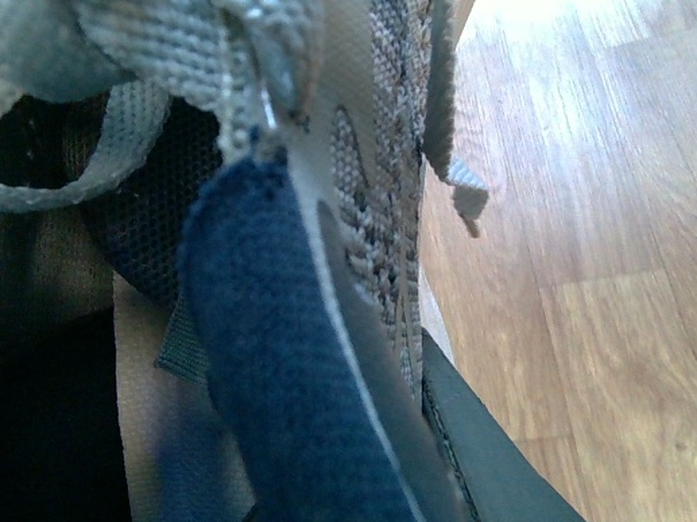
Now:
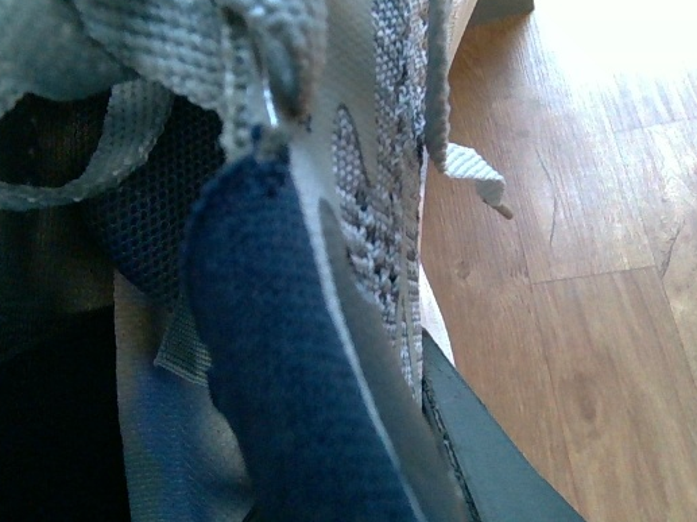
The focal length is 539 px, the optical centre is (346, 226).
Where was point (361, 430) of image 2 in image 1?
on the gripper
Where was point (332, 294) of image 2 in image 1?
moved
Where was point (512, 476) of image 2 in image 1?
on the gripper
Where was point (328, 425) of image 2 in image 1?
on the gripper
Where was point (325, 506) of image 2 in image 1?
on the gripper
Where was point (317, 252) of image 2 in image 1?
moved
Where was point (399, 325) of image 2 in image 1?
moved
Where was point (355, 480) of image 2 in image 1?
on the gripper
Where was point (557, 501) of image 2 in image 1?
on the gripper
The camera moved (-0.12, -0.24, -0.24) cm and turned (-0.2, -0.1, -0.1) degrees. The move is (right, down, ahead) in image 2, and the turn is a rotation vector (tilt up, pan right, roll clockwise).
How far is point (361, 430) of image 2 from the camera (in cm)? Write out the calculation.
Same point in image 1: it moves with the camera, so can't triangulate
Estimated depth ≈ 5.5 cm
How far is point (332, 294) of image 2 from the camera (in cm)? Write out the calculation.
Same point in image 1: it moved, so can't triangulate
Estimated depth ≈ 5.9 cm
